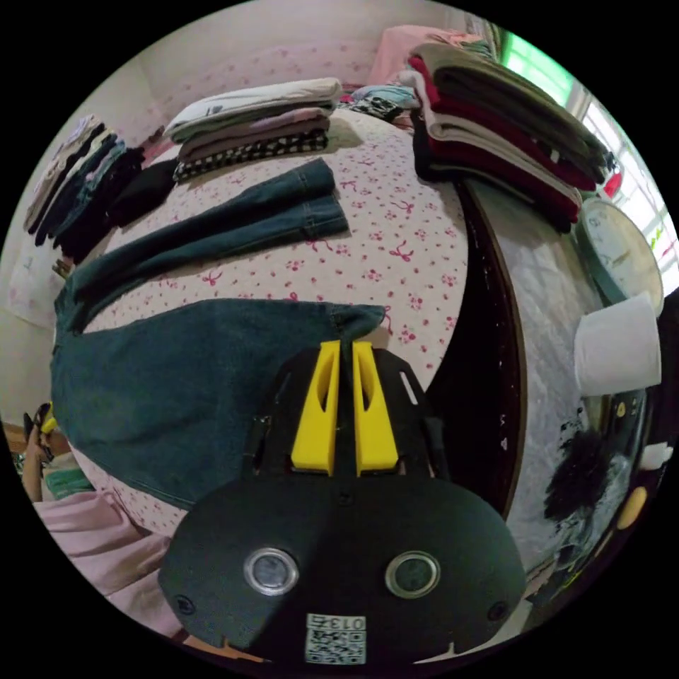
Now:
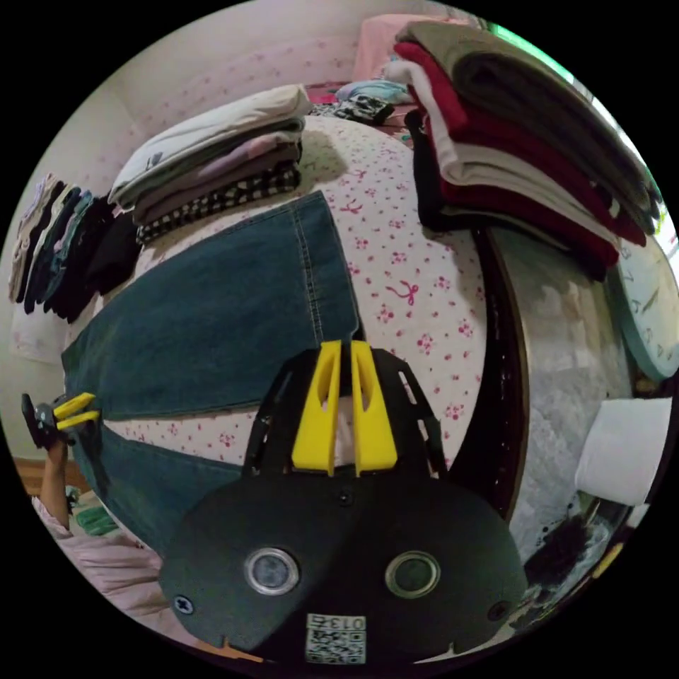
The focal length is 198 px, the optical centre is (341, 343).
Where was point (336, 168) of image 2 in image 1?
[355, 141]
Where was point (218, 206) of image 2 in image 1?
[258, 155]
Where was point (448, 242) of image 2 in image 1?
[436, 188]
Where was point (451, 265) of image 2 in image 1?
[438, 200]
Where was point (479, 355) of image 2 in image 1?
[463, 250]
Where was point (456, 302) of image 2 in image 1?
[442, 218]
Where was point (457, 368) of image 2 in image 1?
[447, 254]
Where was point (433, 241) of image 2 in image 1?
[425, 186]
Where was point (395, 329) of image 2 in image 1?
[398, 224]
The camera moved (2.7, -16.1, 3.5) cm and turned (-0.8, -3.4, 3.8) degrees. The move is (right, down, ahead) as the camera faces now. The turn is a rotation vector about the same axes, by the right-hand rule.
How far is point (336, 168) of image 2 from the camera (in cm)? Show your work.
In image 1: (355, 141)
Lens distortion: too large to triangulate
Estimated depth: about 26.8 cm
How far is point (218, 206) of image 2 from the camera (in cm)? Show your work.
In image 1: (258, 155)
Lens distortion: too large to triangulate
Estimated depth: about 26.0 cm
